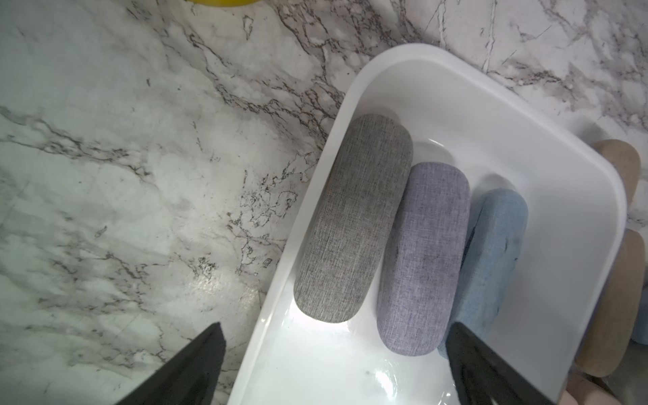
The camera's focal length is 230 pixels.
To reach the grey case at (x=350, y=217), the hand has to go right.
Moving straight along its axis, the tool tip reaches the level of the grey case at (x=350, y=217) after 83 millimeters.
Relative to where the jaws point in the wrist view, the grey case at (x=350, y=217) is 5 millimeters up.
